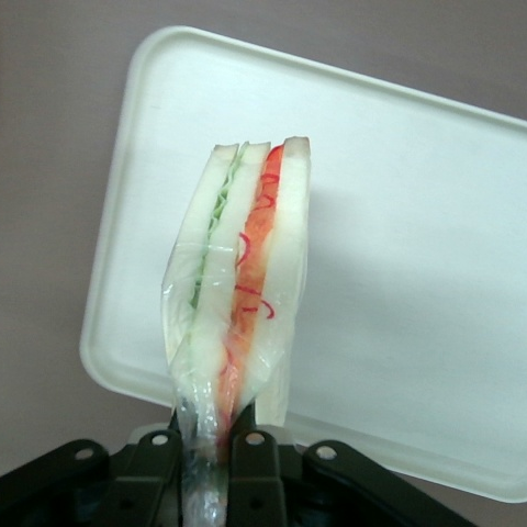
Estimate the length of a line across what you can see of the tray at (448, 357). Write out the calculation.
Physical size: about 26.7 cm
Edges: (307, 442), (406, 89)
Apparent size = sqrt((406 - 307)^2 + (442 - 89)^2) = 367 px
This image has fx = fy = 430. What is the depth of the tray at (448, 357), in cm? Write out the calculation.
Distance = focal length * physical size / apparent size = 430 * 26.7 / 367 = 31.3 cm
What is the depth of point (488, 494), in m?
0.336
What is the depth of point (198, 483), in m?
0.118
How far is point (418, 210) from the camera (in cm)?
29.3
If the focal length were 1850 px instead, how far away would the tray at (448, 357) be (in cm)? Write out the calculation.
Distance = focal length * physical size / apparent size = 1850 * 26.7 / 367 = 134.6 cm
